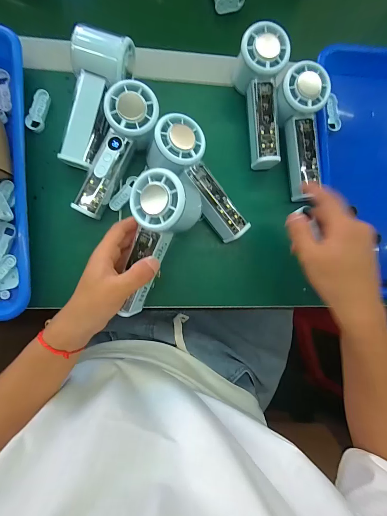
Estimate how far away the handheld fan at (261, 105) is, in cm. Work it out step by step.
Edge pixels: (267, 20), (253, 170)
True span ~ 18.5 cm
Span in pixels = sqrt((267 - 253)**2 + (170 - 20)**2) = 151 px
Focal length ~ 270 px
Depth = focal length * true span / span in pixels = 270 * 18.5 / 151 = 33.1 cm
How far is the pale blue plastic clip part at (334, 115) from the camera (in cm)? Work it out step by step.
Edge pixels: (330, 94), (336, 132)
True span ~ 5.2 cm
Span in pixels = sqrt((336 - 330)**2 + (132 - 94)**2) = 38 px
Depth = focal length * true span / span in pixels = 270 * 5.2 / 38 = 36.9 cm
